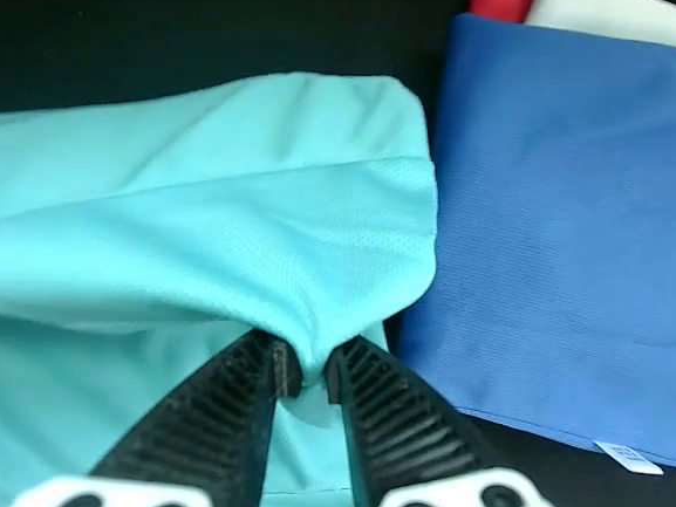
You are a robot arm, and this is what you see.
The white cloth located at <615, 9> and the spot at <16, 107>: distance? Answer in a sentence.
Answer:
A string stretched from the white cloth located at <615, 9> to the spot at <16, 107> would measure 24.7 centimeters.
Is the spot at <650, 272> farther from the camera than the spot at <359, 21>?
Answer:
No
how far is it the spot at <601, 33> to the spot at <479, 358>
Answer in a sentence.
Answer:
A string stretched from the spot at <601, 33> to the spot at <479, 358> would measure 12.9 centimeters.
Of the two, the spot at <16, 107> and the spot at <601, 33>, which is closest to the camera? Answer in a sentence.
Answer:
Between the spot at <16, 107> and the spot at <601, 33>, the one more in the foreground is the spot at <601, 33>.
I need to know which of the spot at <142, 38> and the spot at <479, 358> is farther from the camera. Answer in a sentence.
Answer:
Given the spot at <142, 38> and the spot at <479, 358>, the farther one from the lens is the spot at <142, 38>.
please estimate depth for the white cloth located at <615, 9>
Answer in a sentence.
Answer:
The camera depth at the white cloth located at <615, 9> is 20.1 centimeters.
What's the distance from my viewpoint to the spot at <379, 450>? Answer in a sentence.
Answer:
The spot at <379, 450> has a depth from the camera of 9.0 centimeters.
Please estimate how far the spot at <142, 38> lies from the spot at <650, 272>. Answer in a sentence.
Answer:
The straight-line distance between the spot at <142, 38> and the spot at <650, 272> is 22.1 centimeters.
